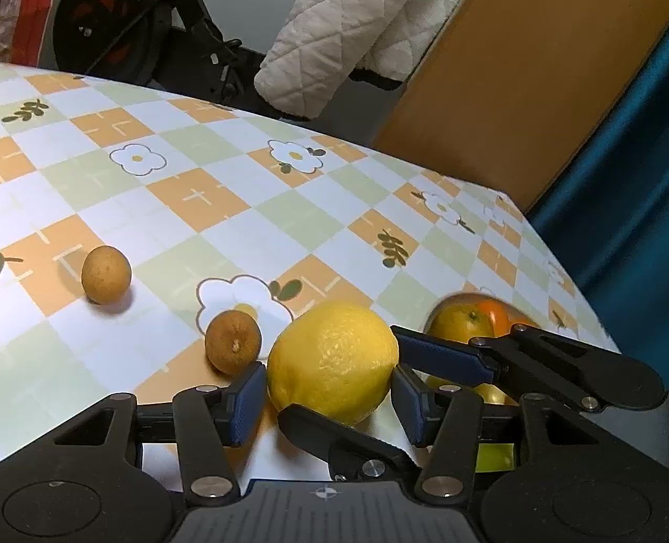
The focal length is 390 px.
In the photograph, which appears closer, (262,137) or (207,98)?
(262,137)

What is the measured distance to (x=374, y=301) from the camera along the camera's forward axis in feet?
0.879

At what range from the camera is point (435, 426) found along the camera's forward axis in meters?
0.101

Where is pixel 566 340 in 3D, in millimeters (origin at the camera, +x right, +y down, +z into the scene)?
(111, 33, 163)

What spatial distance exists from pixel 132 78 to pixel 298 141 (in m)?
0.878

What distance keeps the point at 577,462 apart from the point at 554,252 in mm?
701

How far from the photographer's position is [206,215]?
0.812ft

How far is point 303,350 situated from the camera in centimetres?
14.8

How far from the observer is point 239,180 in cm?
29.3

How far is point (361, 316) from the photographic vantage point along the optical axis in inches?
6.27

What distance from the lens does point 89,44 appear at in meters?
0.853

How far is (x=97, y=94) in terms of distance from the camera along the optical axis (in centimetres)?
28.8

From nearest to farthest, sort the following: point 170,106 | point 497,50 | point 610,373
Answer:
1. point 610,373
2. point 170,106
3. point 497,50

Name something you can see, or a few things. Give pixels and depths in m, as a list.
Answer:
- bench [74,369]: 0.140 m
- small brown fruit [232,347]: 0.173 m

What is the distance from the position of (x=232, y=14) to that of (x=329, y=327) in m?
1.276

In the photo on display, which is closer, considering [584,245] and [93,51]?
[584,245]

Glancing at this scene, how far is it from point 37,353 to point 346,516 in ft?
0.510

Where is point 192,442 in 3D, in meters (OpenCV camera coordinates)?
(-0.030, 0.036, 0.074)
